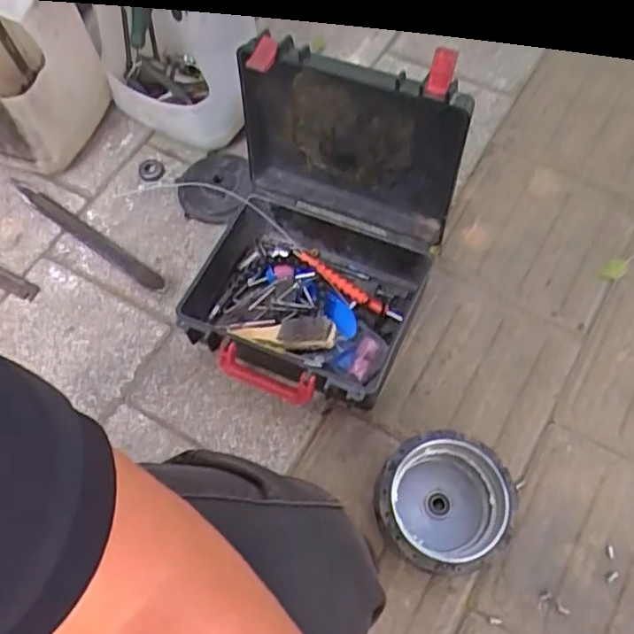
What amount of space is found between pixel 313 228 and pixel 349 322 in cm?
14.7

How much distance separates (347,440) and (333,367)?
97mm

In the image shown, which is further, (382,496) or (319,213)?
(319,213)

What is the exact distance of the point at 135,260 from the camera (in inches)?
37.90

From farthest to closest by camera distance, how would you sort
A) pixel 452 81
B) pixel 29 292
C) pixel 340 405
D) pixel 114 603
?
pixel 29 292 > pixel 340 405 > pixel 452 81 > pixel 114 603

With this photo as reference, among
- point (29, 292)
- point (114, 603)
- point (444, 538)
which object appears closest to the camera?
point (114, 603)

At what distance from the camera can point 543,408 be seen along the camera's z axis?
817mm

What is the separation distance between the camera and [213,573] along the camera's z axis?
234 mm

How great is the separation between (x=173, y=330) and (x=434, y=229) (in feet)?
1.258

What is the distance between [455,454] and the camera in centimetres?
74.0

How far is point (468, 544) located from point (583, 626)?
0.148 meters

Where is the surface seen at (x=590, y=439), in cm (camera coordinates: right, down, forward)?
(33.9, 15.2, 79.8)

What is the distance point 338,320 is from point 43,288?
0.441 m

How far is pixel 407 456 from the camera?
28.72 inches

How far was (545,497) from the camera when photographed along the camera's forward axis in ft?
2.518

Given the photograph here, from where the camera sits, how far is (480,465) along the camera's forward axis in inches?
28.96

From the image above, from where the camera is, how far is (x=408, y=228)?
838 mm

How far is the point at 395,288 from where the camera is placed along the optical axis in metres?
0.892

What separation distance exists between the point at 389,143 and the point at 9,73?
0.800 meters

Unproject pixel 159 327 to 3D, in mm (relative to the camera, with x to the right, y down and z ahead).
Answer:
(-221, 14, 905)

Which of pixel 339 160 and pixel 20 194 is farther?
pixel 20 194

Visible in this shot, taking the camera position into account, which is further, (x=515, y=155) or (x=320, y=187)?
(x=515, y=155)

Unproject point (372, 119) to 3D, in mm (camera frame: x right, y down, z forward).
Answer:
(63, -225, 734)
